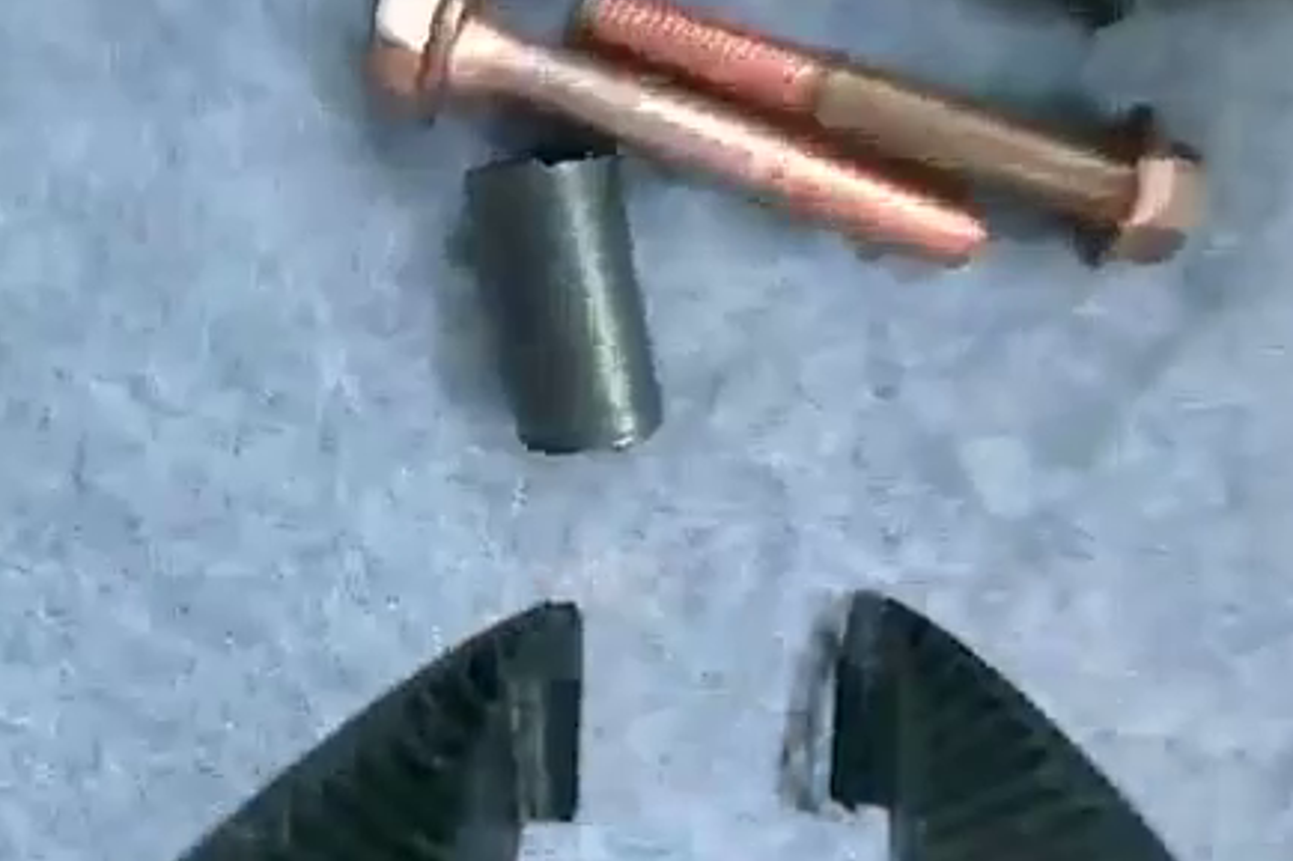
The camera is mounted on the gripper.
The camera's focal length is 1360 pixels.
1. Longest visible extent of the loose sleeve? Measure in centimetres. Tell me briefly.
The span of the loose sleeve along its longest direction is 4 cm.
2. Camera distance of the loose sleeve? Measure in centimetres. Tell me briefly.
The distance between the lens and the loose sleeve is 17 cm.
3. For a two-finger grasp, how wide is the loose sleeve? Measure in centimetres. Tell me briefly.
Side to side, the width of the loose sleeve is about 2 cm.
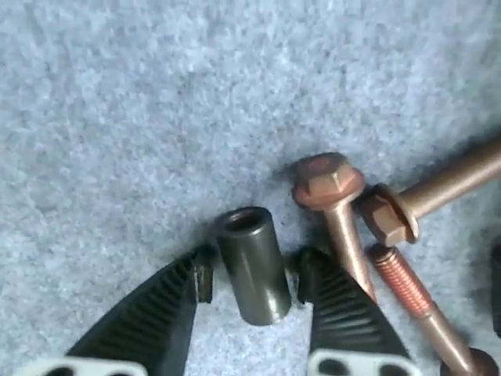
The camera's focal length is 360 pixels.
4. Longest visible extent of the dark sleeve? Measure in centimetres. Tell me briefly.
The span of the dark sleeve along its longest direction is 4 cm.
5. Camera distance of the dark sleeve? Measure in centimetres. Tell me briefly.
The distance between the lens and the dark sleeve is 12 cm.
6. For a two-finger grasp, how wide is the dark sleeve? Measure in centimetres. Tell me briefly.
Side to side, the width of the dark sleeve is about 2 cm.
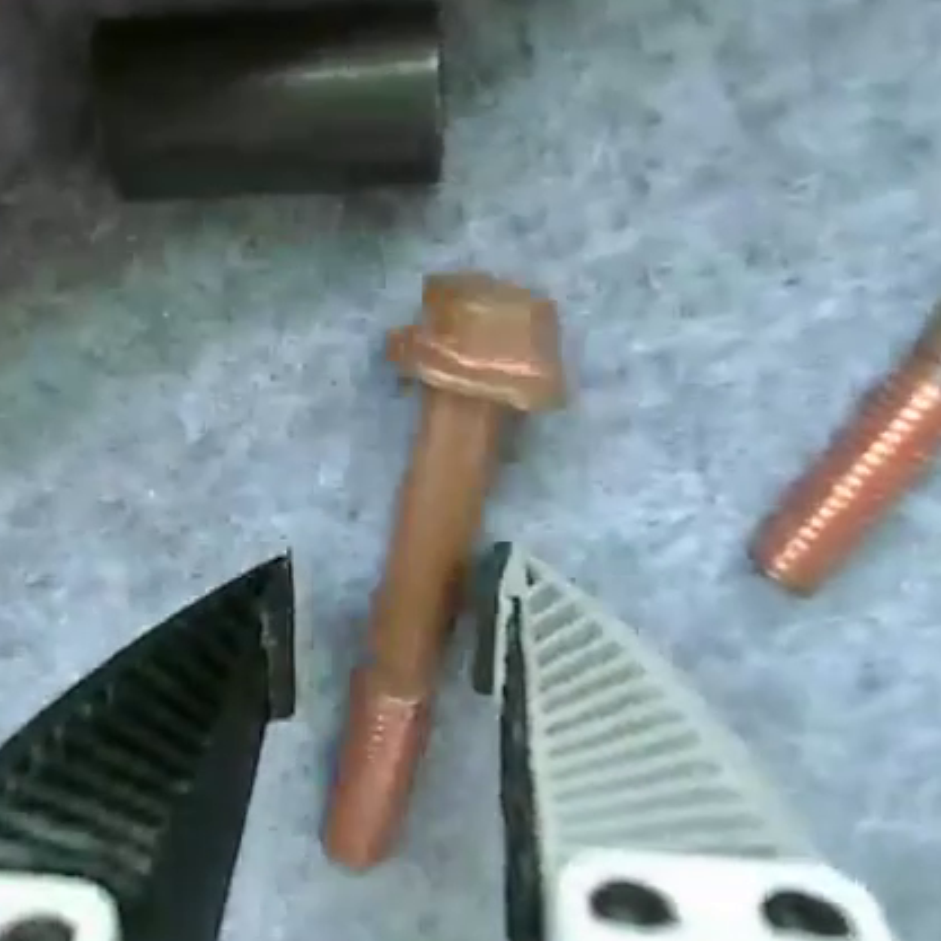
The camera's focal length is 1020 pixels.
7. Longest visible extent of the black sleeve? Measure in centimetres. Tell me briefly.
The span of the black sleeve along its longest direction is 3 cm.
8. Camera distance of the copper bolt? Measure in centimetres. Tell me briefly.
The distance between the lens and the copper bolt is 11 cm.
